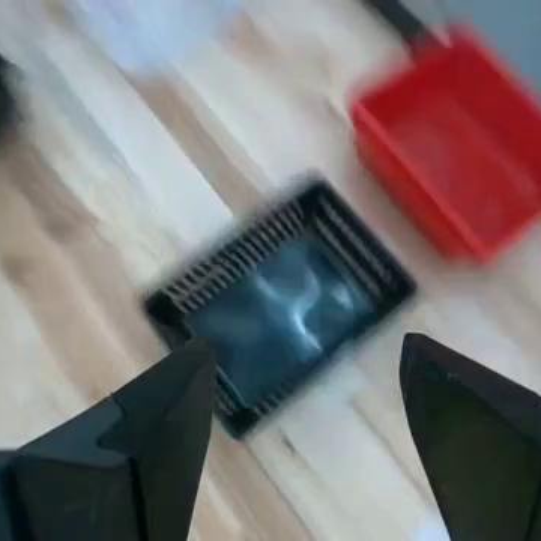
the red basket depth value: 41.2cm.
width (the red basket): 16.1cm.
